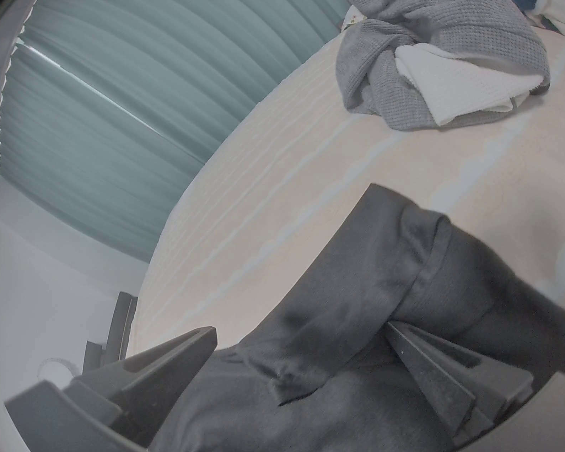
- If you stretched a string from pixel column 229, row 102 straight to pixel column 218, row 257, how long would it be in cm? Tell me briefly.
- Best guess: 120.5 cm.
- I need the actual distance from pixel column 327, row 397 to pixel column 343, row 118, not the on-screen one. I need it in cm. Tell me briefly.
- Straight line: 27.4 cm.
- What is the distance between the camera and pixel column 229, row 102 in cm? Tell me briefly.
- 106.7 cm, roughly.
